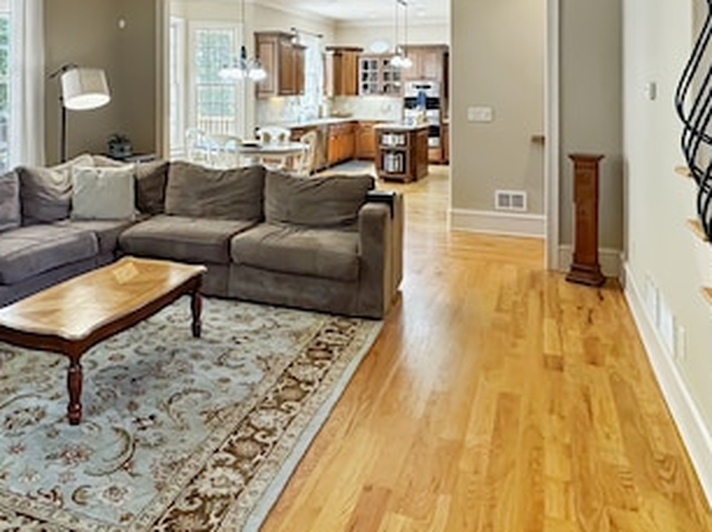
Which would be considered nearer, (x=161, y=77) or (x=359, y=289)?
(x=359, y=289)

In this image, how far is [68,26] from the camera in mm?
5713

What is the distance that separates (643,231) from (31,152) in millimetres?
4647

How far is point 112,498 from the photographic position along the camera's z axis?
235 cm

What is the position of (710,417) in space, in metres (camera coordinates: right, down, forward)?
(1.23, 0.51, 2.68)

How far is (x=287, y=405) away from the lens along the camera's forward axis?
10.3 ft

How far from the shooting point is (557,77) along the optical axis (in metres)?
5.56

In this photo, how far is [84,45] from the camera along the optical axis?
5.97 meters

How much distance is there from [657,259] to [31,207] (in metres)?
4.13

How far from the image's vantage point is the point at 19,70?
16.7ft

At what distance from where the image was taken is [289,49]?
10865mm

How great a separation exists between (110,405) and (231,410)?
1.79ft

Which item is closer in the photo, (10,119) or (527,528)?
(527,528)

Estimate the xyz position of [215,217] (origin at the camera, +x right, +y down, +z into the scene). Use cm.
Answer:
(-111, -39, 502)

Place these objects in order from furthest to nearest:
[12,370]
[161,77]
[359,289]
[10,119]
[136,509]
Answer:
[161,77]
[10,119]
[359,289]
[12,370]
[136,509]

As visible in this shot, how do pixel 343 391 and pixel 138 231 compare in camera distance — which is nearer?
pixel 343 391

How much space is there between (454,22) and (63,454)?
5974mm

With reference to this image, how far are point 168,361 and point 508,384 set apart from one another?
172 cm

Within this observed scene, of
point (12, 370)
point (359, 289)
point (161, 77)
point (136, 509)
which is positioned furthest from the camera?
point (161, 77)

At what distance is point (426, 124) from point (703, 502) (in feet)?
31.8

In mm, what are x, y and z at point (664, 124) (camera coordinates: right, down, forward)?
(1521, -743, 3553)

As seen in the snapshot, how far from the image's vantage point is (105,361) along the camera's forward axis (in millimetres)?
3454

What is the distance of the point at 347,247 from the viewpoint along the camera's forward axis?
4368 mm
